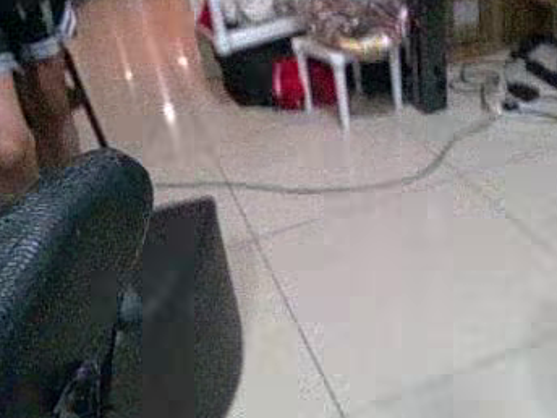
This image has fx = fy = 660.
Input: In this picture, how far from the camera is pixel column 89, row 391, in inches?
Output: 2.9 in from the camera.
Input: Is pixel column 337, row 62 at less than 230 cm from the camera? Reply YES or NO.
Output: YES
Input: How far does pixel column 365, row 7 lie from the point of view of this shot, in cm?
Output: Depth: 179.1 cm.
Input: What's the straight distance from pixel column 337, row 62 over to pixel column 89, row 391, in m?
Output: About 1.846 m.
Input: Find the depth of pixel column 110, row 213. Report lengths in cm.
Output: About 8.7 cm from the camera.
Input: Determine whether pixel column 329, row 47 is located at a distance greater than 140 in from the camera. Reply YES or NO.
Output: NO
